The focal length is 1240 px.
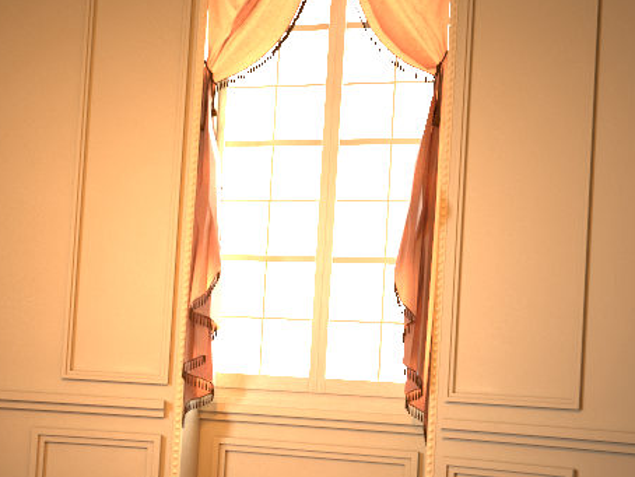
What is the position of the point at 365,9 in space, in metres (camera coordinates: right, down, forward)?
(0.24, -1.16, 6.46)

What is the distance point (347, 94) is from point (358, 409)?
166cm

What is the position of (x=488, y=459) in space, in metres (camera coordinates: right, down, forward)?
(0.80, 1.03, 5.80)

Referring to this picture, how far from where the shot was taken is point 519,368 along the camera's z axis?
5.77 metres

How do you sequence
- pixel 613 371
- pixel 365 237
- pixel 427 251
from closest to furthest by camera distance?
pixel 613 371
pixel 427 251
pixel 365 237

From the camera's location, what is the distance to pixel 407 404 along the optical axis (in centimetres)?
614

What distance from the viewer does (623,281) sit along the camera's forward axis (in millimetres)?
5483

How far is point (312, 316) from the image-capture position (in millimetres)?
6507

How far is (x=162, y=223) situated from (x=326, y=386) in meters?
1.22

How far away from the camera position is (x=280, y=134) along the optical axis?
6.72m

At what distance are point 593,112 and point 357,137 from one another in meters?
1.36

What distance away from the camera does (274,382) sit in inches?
257

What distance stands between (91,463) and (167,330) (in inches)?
31.7

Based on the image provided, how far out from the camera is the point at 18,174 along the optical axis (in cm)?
654

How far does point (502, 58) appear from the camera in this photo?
6045mm

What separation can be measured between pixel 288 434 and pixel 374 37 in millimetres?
2097

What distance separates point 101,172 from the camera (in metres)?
6.58

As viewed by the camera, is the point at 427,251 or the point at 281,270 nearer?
the point at 427,251

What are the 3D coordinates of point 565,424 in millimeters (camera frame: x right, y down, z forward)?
(1110, 835, 5580)

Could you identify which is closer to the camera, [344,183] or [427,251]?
[427,251]

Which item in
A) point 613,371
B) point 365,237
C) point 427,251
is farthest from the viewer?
point 365,237

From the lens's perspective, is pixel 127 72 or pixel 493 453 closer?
pixel 493 453

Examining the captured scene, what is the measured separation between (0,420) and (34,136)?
151cm
